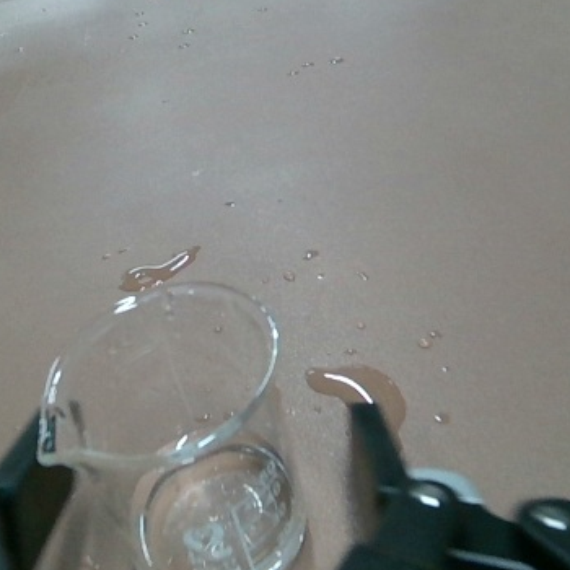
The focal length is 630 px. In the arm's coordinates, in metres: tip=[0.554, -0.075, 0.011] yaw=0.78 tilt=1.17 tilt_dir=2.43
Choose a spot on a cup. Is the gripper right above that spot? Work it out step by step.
Cup: at (160, 411)
Spot straight below the gripper: (225, 467)
Offset right in the picture ≈ -0.021 m
Offset up in the picture ≈ 0.024 m
Picture right, in the arm's axes = (cos(yaw), sin(yaw)) = (cos(0.78), sin(0.78)) = (0.711, 0.703)
Picture up, in the arm's axes = (-sin(yaw), cos(yaw)) = (-0.703, 0.711)
Move = offset right · picture right + offset up · picture up = -0.021 · (0.711, 0.703) + 0.024 · (-0.703, 0.711) = (-0.032, 0.002) m
Target = tip + move = (0.554, -0.075) + (-0.032, 0.002) = (0.522, -0.073) m
Distance to move = √((-0.032)² + 0.002²) = 0.032 m
Lined up (within 0.02 m)? 0.032 ≥ 0.02, so no
